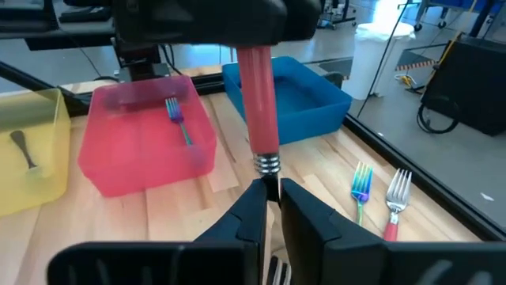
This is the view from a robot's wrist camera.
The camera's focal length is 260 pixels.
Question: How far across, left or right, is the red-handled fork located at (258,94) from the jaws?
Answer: Left by 0.8 cm

